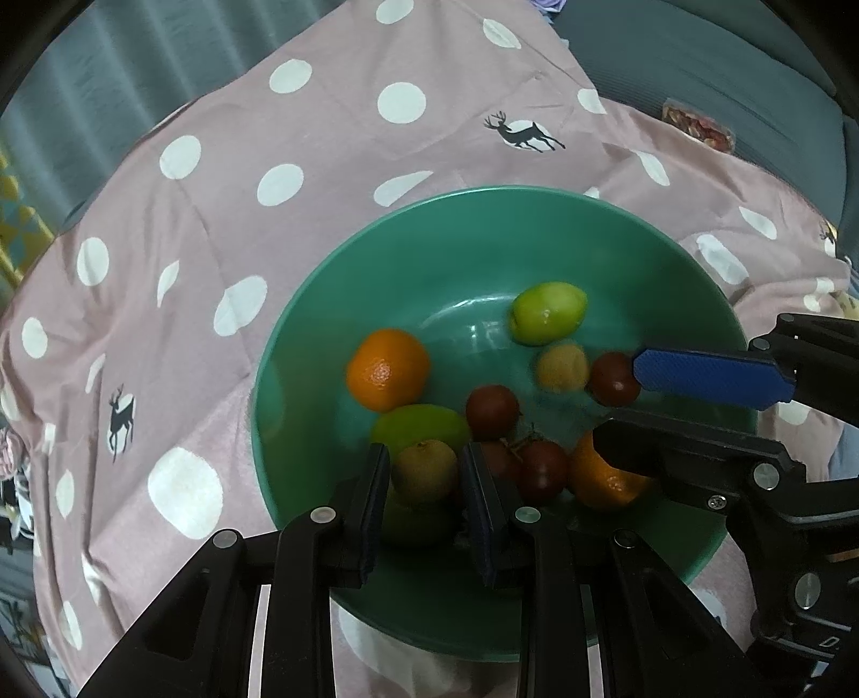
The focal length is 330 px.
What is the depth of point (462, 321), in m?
0.203
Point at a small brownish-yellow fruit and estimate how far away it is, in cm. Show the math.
Pixel: (562, 369)
Edge pixels: (558, 344), (565, 391)
Apparent span = sqrt((565 - 558)^2 + (391 - 344)^2) = 48 px
True span ≈ 2.4 cm
Distance from the camera = focal length * true span / apparent span = 330 * 2.4 / 48 = 16.5 cm
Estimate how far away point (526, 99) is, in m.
0.331
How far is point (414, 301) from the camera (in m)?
0.196
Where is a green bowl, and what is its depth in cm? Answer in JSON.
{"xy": [439, 270], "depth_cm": 19.0}
